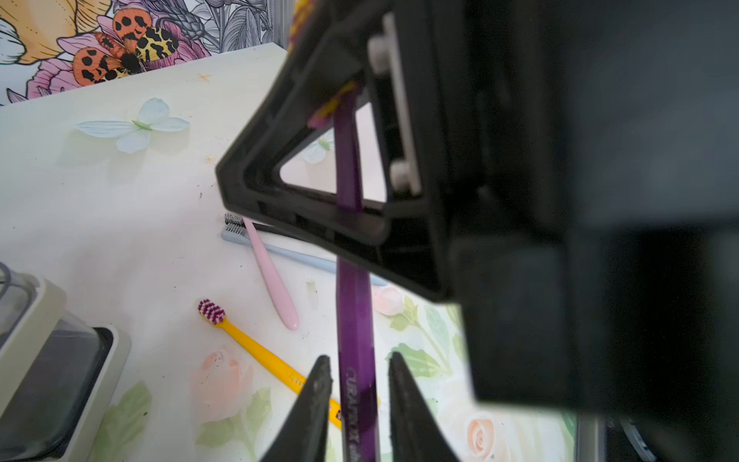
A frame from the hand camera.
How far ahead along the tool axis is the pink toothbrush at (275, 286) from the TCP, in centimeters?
14.2 centimeters
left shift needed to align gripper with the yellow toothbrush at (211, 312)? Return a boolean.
True
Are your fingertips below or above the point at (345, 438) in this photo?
Above
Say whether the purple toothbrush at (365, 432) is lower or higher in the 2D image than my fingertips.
Lower
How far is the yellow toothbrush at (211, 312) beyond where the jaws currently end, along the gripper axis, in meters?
0.104 meters
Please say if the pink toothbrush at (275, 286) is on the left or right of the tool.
Left
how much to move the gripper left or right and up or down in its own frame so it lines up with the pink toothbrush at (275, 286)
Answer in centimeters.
8.6 centimeters to the left, then 8.1 centimeters down
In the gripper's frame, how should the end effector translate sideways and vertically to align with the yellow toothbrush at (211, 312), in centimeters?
12.8 centimeters to the left, then 7.5 centimeters down
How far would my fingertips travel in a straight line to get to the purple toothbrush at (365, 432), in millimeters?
20 millimeters
